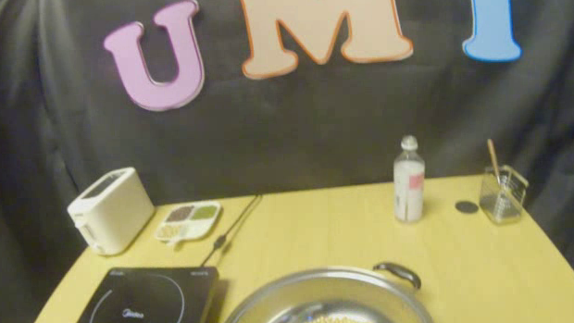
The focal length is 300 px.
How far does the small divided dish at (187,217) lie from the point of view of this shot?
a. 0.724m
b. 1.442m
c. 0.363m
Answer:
a
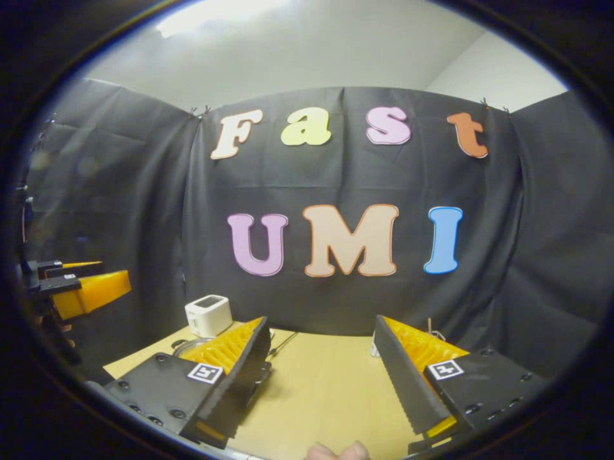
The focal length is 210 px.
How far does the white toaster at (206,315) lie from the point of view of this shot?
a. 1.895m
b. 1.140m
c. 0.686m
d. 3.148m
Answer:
c
